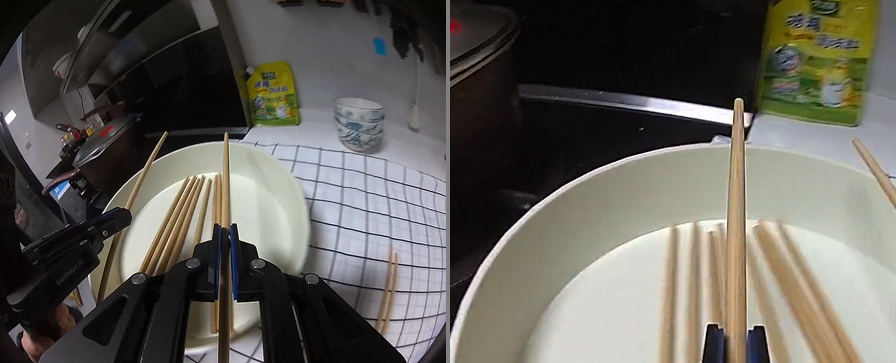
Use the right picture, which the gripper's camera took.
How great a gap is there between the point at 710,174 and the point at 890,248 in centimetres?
13.4

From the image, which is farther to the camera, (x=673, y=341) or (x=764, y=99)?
(x=764, y=99)

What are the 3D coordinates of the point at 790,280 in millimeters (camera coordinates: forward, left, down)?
(249, -73, 61)

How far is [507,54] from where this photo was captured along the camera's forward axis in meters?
0.241

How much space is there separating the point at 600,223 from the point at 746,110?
0.269 m

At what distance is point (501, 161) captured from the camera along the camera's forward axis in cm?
26.6

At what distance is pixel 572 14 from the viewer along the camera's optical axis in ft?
1.516

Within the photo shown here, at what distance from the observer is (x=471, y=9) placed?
0.825 ft

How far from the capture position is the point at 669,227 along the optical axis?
0.287 m

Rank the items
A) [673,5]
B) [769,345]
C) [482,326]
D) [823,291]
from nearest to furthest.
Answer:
[482,326] → [769,345] → [823,291] → [673,5]

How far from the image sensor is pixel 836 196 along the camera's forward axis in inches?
10.63

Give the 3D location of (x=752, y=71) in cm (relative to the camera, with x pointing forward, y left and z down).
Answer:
(44.3, -8.4, -12.1)

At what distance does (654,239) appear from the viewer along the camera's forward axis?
279 mm

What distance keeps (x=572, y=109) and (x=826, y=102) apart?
0.306 meters

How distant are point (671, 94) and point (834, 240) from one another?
276 millimetres

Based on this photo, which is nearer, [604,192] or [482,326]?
[482,326]

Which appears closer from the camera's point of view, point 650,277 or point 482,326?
point 482,326

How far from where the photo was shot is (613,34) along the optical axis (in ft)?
1.524

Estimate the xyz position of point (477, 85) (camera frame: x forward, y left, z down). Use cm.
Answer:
(22.0, 11.3, -5.7)

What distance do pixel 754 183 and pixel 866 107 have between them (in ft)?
0.968

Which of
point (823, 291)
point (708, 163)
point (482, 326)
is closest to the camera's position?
point (482, 326)

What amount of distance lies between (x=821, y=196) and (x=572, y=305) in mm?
178

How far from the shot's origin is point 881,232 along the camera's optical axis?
0.258 metres
